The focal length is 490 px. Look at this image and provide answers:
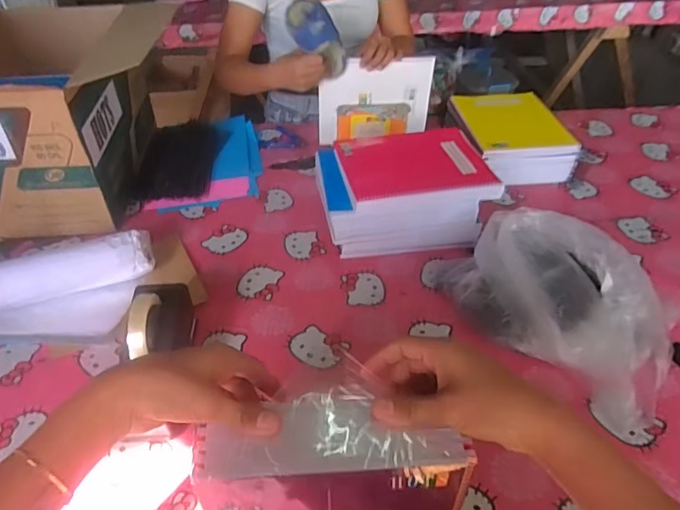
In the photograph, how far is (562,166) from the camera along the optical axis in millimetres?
1081

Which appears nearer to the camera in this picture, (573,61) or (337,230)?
(337,230)

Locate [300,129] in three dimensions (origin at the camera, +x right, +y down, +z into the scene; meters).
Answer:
(-0.105, -0.328, 1.283)

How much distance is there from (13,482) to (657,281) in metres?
0.950

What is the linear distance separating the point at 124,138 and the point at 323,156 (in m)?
0.449

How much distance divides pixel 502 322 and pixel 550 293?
7.7 centimetres

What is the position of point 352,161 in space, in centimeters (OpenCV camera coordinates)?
(2.2, -17.4, 91.8)

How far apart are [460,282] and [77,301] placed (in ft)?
2.100

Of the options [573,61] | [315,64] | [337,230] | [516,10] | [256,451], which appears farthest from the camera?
[573,61]

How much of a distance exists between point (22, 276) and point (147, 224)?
10.04 inches

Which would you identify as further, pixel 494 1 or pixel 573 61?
pixel 573 61

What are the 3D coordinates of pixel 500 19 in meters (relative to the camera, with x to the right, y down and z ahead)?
(0.695, -1.029, 2.186)

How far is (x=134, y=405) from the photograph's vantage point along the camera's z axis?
33.8 centimetres

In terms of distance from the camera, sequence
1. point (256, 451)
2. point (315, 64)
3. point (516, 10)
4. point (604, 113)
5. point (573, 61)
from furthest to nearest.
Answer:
point (573, 61) > point (516, 10) > point (604, 113) > point (315, 64) > point (256, 451)

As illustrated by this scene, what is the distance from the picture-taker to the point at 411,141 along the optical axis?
98.9 cm

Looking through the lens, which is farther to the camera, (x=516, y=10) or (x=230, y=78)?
(x=516, y=10)

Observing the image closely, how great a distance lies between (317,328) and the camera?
79.5 centimetres

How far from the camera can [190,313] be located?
0.742 meters

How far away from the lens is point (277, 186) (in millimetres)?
1100

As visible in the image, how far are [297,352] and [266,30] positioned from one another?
867mm

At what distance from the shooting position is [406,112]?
3.861 ft

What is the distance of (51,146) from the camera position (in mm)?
838

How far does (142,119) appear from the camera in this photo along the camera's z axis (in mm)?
1209
